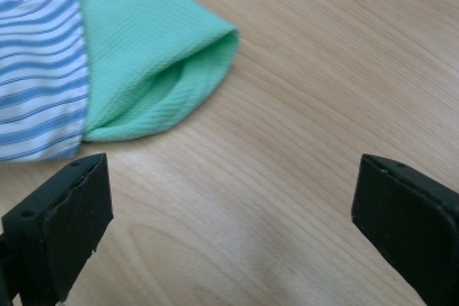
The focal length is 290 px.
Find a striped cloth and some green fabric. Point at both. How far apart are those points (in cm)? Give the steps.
Striped cloth: pixel (9, 71), depth ~ 13.4 cm
Green fabric: pixel (162, 45), depth ~ 15.5 cm
Gap across the image ~ 7.2 cm
Depth gap = 15.5 - 13.4 = 2.1 cm
Total distance = sqrt(gap across the image**2 + depth gap**2) = sqrt(7.2**2 + 2.1**2) = 7.5 cm
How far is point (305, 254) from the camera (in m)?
0.132
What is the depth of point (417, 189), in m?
0.068
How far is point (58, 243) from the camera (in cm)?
6.3
